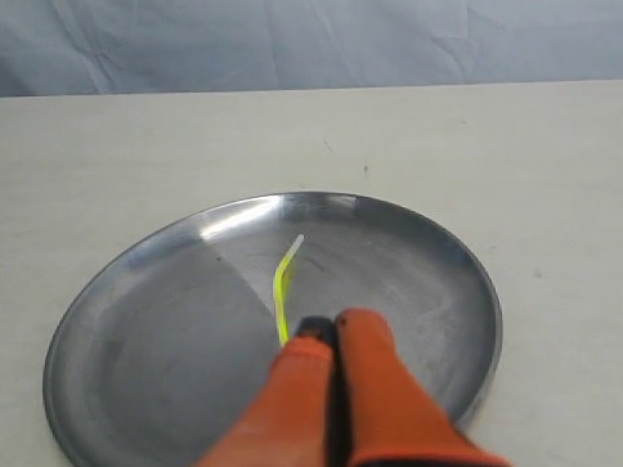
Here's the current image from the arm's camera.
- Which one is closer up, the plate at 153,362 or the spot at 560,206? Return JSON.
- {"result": "plate at 153,362"}
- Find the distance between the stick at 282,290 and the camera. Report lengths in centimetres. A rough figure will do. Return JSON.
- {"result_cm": 41}
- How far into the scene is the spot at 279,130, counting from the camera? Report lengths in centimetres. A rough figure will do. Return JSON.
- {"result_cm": 62}
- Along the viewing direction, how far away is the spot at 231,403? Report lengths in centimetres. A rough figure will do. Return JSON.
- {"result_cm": 35}
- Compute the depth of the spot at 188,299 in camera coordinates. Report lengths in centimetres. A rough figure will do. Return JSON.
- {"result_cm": 42}
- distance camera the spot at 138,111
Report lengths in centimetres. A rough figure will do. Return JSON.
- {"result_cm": 69}
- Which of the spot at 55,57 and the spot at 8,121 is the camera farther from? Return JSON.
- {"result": "spot at 55,57"}
